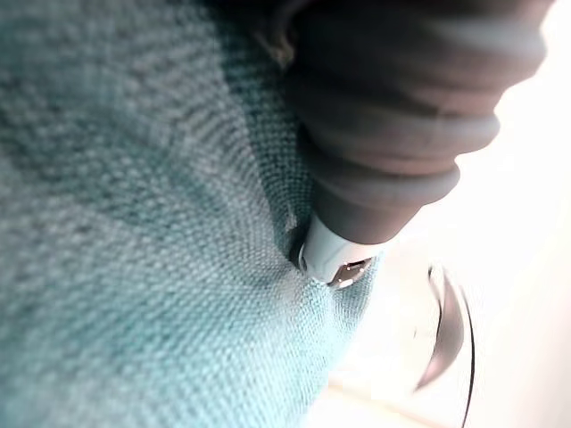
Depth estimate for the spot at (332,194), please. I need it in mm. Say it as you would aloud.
Seventy-three millimetres.
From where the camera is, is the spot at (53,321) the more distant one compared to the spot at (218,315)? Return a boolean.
False
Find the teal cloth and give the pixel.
(135,224)
